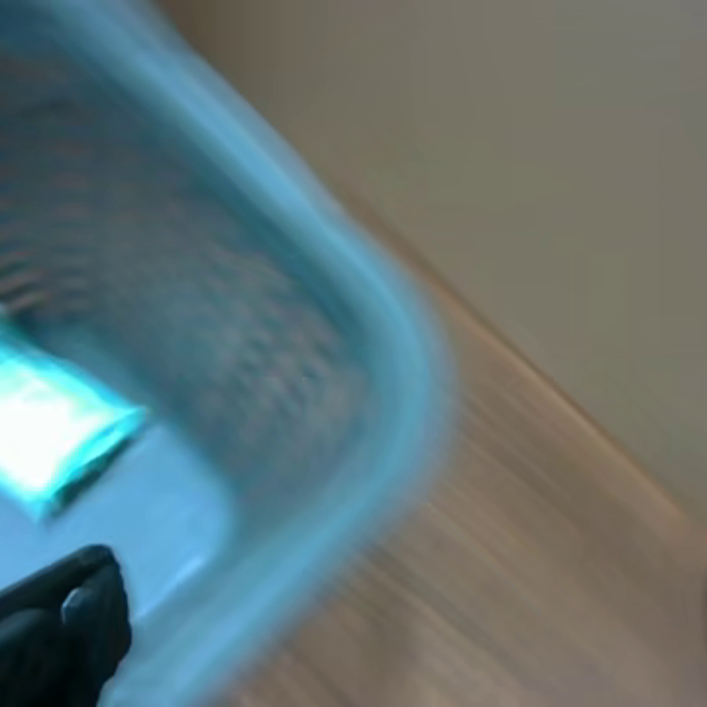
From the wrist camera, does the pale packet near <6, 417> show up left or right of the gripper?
Left
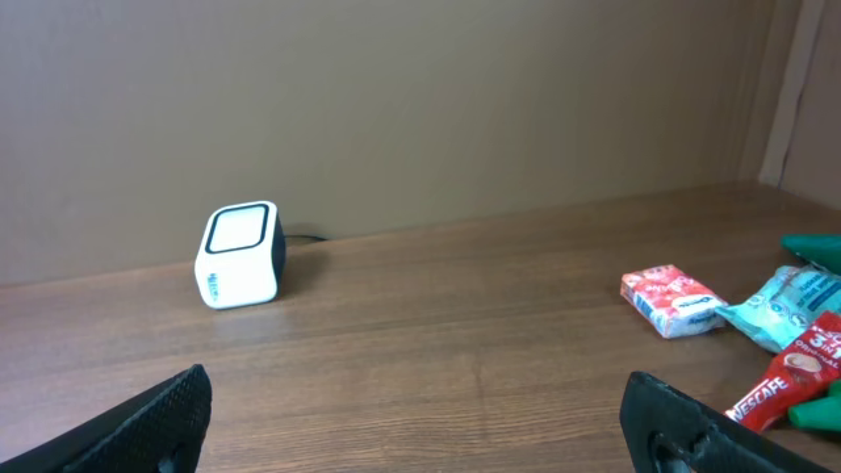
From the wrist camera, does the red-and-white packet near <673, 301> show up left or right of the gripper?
Right
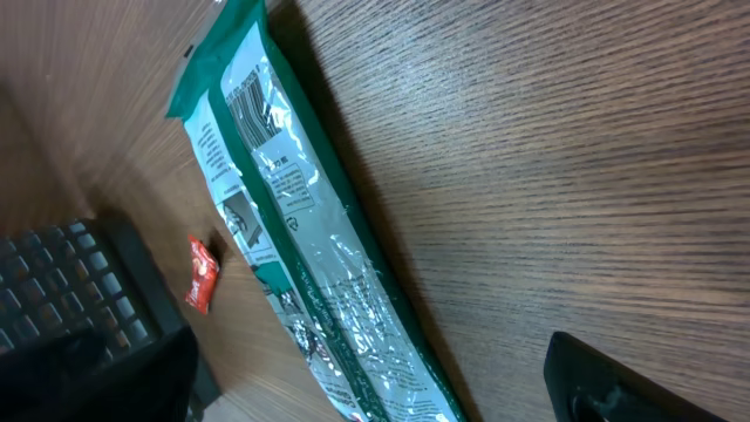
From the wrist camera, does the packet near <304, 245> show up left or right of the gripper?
Left
